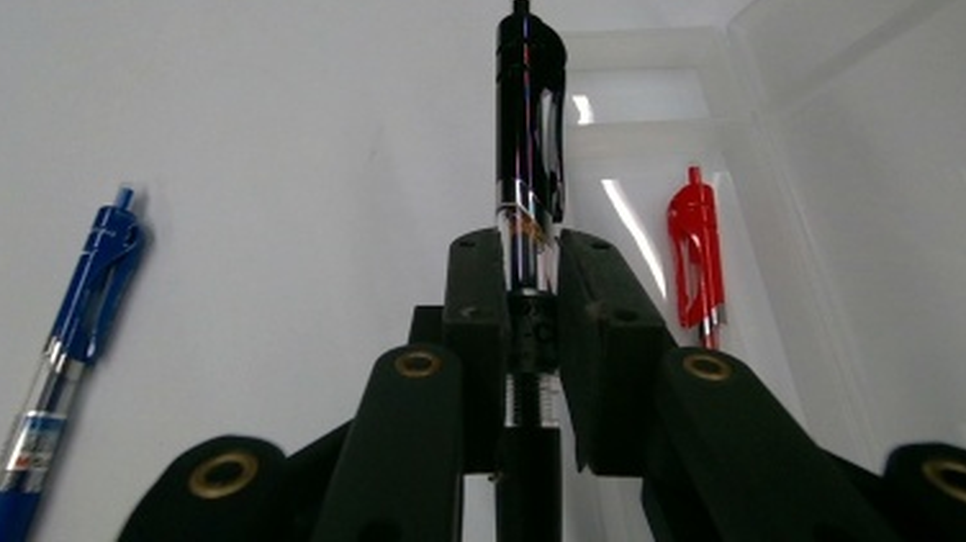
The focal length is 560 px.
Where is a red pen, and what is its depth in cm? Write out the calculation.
Pixel: (697, 255)
Edge pixels: (674, 261), (720, 256)
Size in pixels = √((720 − 674)² + (261 − 256)²) = 46 px
True size ≈ 1.5 cm
Distance = focal length × true size / size in pixels = 560 × 1.5 / 46 = 18.3 cm
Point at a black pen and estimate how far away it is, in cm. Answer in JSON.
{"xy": [527, 119], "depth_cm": 10.2}
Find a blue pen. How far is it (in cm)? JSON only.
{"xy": [70, 322], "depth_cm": 16.9}
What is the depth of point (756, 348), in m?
0.181
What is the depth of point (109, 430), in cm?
16.5
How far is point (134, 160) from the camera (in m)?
0.203
